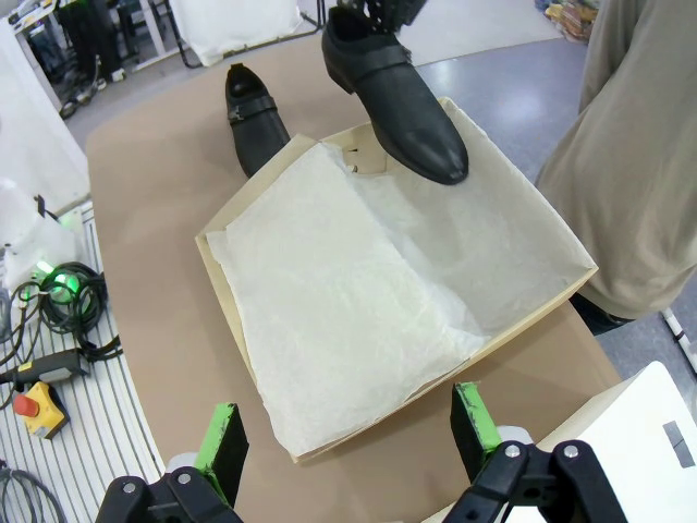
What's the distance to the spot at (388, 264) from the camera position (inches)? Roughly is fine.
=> roughly 15 in
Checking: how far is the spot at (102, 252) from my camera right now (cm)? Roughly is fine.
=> roughly 64 cm
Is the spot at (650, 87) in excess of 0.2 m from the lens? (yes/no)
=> yes
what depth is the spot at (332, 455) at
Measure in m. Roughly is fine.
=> roughly 0.44 m
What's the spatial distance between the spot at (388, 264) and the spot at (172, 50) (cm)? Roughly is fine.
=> roughly 264 cm
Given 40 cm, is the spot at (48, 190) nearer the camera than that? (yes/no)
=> no
